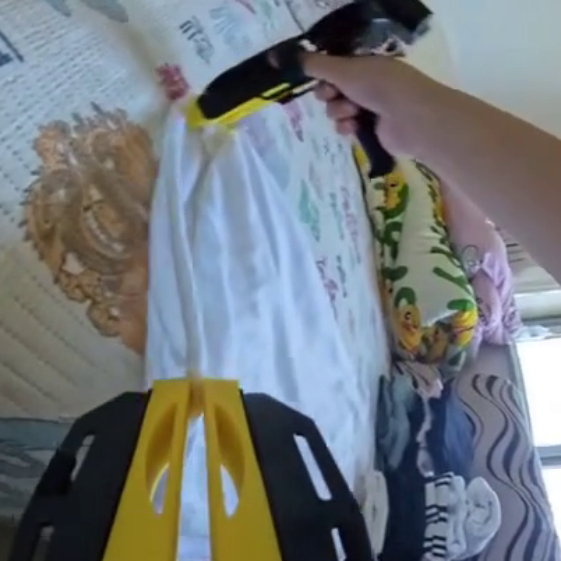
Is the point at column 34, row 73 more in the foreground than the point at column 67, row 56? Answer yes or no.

yes

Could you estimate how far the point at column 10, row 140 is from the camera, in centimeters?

Around 18.2cm.

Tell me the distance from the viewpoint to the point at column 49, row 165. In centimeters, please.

Roughly 20.8cm from the viewpoint.

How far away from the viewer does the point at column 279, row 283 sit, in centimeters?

Its depth is about 48.4cm.

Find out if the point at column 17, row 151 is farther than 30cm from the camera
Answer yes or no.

no

